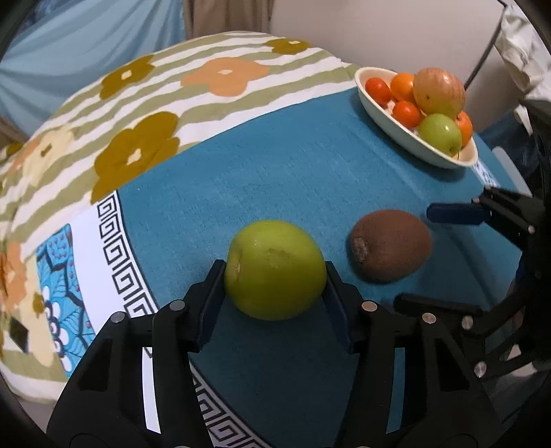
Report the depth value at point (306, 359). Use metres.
0.105 metres
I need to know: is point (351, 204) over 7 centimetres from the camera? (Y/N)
Y
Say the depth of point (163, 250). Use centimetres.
13.2 centimetres
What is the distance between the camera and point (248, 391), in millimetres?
92 millimetres
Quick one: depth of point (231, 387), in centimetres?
9.3 centimetres
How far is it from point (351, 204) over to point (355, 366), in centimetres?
12.1 centimetres
